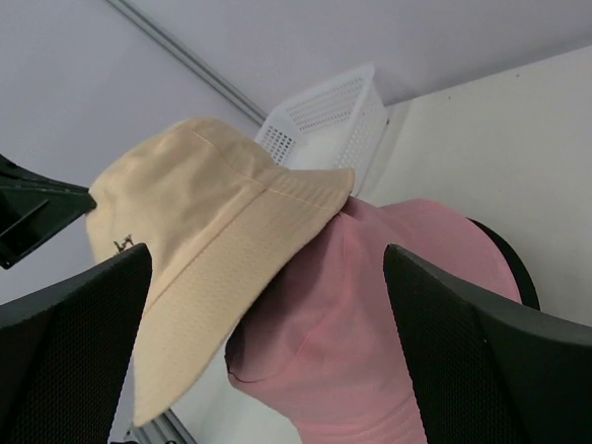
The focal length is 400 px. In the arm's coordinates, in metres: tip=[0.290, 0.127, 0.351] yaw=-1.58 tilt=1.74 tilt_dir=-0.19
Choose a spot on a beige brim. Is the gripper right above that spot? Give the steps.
Beige brim: pixel (188, 324)
Where the gripper would land: below the picture
Gap right in the picture ≈ -0.098 m
Gap up in the picture ≈ 0.032 m
Picture right, in the arm's axes = (cos(yaw), sin(yaw)) = (cos(-1.58), sin(-1.58)) = (-0.009, -1.000)
Picture up, in the arm's axes = (-sin(yaw), cos(yaw)) = (1.000, -0.009)
Move = gap right × picture right + gap up × picture up = -0.098 × (-0.009, -1.000) + 0.032 × (1.000, -0.009) = (0.033, 0.098) m
Goal = tip + move = (0.290, 0.127) + (0.033, 0.098) = (0.323, 0.225) m
Distance to move = √(0.033² + 0.098²) = 0.103 m
Lined up (within 0.02 m)? 0.103 ≥ 0.02, so no
